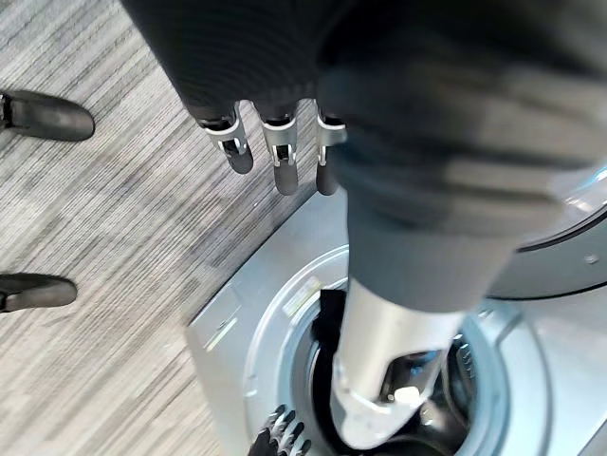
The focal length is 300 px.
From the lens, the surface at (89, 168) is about 49 cm away.
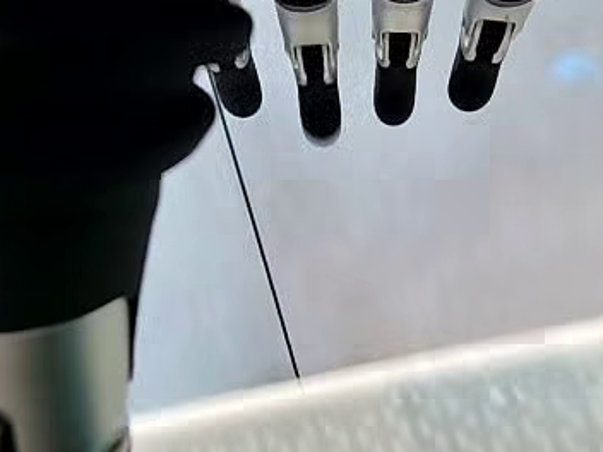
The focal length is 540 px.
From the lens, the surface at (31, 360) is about 8 cm away.
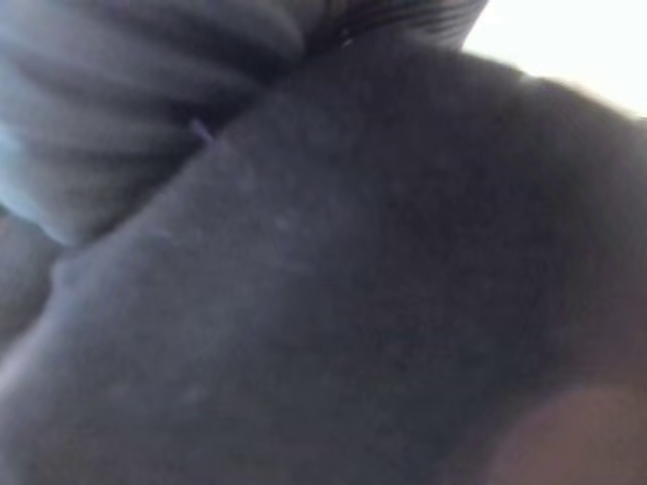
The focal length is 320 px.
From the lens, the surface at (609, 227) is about 4 cm away.
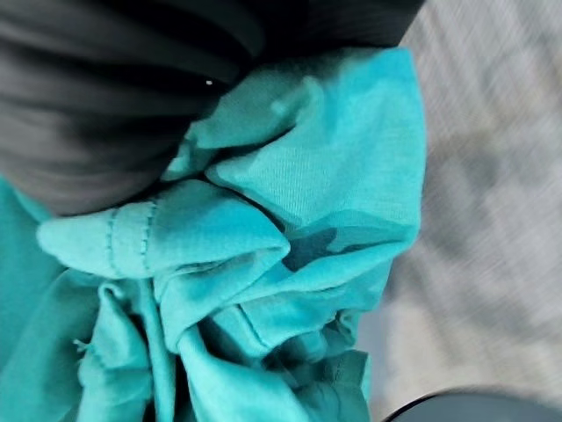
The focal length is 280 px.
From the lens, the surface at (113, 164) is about 7 cm away.
